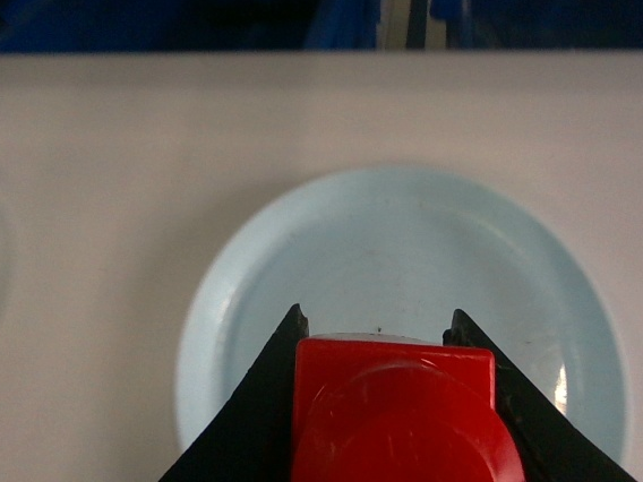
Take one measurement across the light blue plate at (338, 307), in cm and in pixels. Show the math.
Physical span ≈ 17.2 cm
Opposite edges: (193, 304), (605, 315)
Span in pixels = √((605 - 193)² + (315 - 304)²) = 412 px
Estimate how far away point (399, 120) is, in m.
0.247
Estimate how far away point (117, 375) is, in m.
0.203
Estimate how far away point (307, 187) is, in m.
0.219
